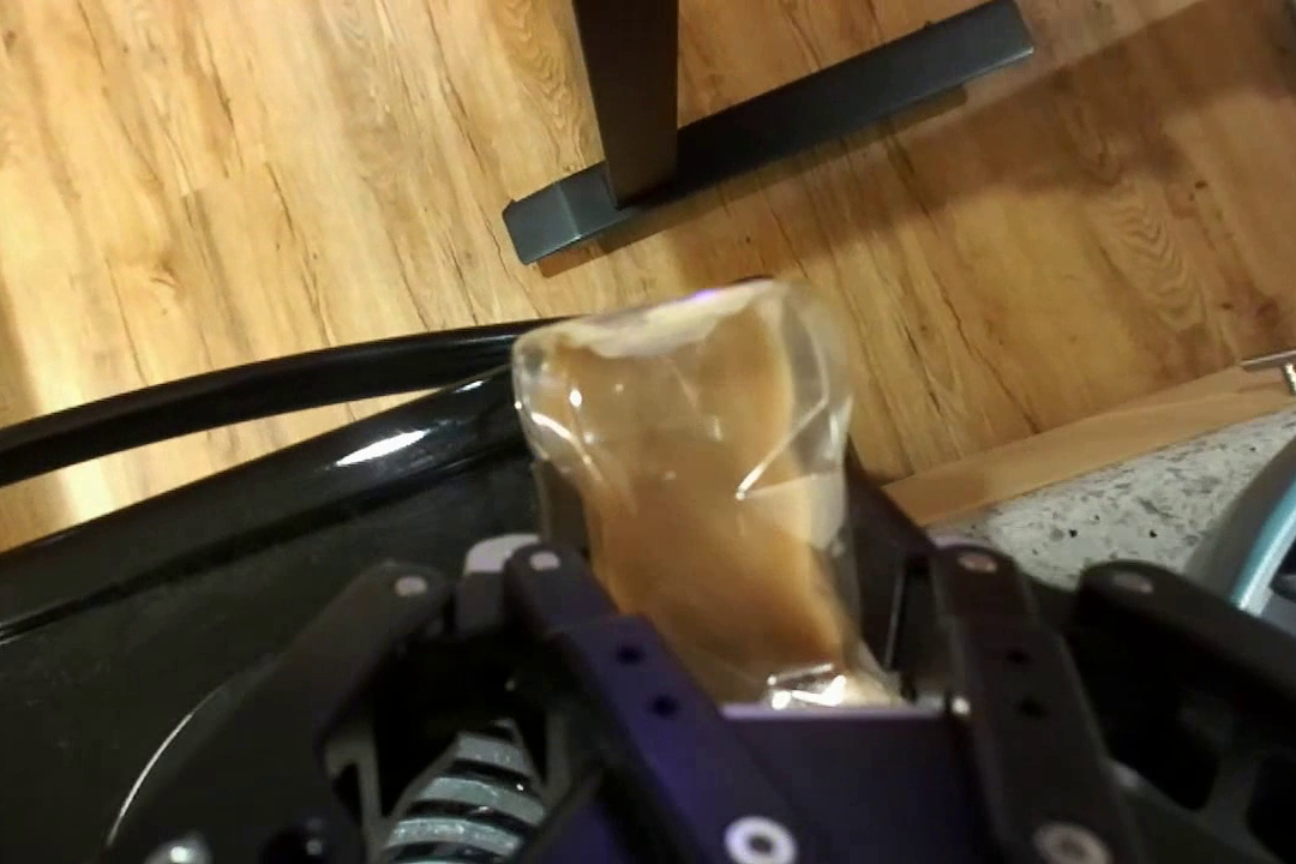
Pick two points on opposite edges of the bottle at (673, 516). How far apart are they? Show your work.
Actual size ≈ 5.3 cm
Edge pixels: (553, 536), (847, 489)
Apparent size = √((847 - 553)² + (536 - 489)²) = 298 px
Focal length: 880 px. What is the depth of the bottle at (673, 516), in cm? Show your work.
Depth = focal length × actual size / apparent size = 880 × 5.3 / 298 = 15.7 cm
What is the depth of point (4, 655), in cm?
29.1
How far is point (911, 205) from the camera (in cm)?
111.9
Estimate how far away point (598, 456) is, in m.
0.160
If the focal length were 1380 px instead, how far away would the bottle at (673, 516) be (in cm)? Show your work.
Depth = focal length × actual size / apparent size = 1380 × 5.3 / 298 = 24.5 cm
